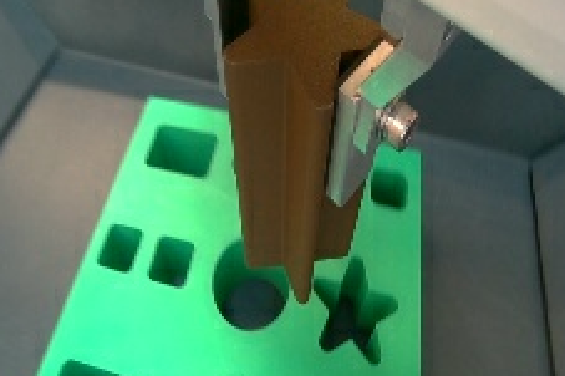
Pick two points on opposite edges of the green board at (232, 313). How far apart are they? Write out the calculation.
Real size ≈ 22.9 cm
Edge pixels: (63, 313), (419, 313)
Size in the image = 419 − 63 = 356 px
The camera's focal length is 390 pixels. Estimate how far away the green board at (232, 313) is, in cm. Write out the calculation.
Distance = focal length × real size ÷ size in the image = 390 × 22.9 ÷ 356 = 25.1 cm
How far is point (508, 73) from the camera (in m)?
0.317
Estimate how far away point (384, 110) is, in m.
0.097
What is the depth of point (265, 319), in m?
0.289
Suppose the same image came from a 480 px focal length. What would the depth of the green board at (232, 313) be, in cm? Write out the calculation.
Distance = focal length × real size ÷ size in the image = 480 × 22.9 ÷ 356 = 30.9 cm
